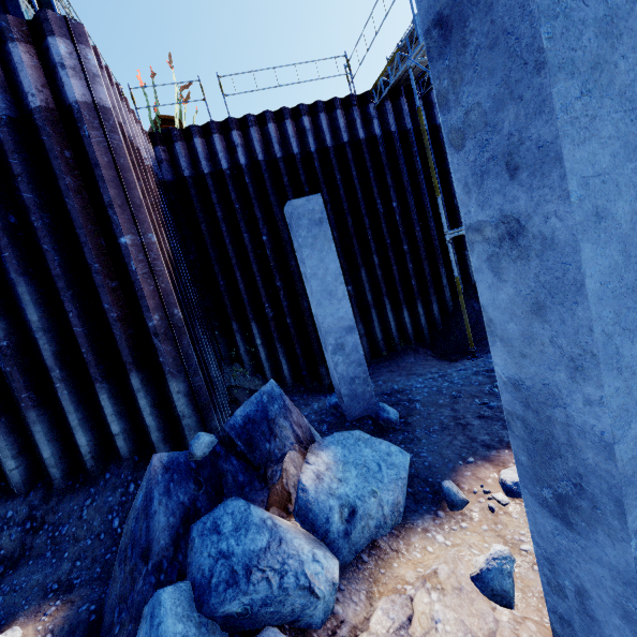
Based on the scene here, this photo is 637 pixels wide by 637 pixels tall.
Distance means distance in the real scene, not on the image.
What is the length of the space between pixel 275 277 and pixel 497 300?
323 inches

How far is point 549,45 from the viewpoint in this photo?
1179 mm

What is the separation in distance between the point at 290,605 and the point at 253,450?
1.71 meters

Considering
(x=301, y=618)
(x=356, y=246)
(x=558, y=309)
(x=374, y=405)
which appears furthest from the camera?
(x=356, y=246)

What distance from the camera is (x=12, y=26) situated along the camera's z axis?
4.59m

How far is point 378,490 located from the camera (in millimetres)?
3844

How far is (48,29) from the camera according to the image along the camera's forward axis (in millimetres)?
4672

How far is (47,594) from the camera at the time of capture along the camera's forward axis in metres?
4.14

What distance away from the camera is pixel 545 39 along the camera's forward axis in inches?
46.2

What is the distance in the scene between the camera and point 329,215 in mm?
9804

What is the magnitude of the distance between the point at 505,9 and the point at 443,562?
12.1 feet

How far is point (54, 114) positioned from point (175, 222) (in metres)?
3.92

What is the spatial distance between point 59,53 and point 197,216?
4.44m

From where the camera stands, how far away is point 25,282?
488cm

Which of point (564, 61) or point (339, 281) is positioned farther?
point (339, 281)

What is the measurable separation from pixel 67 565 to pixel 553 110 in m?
6.49

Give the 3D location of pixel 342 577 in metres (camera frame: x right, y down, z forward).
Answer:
(0.22, 2.44, 3.27)

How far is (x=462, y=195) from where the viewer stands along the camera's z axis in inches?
69.7

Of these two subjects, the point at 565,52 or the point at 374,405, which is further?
the point at 374,405

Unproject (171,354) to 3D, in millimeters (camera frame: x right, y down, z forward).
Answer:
(-2360, 567, 5444)

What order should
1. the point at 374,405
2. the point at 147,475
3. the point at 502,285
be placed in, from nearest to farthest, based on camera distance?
1. the point at 502,285
2. the point at 147,475
3. the point at 374,405

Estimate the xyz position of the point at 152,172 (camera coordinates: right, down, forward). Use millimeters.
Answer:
(-3742, -3306, 7634)

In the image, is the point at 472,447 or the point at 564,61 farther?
the point at 472,447
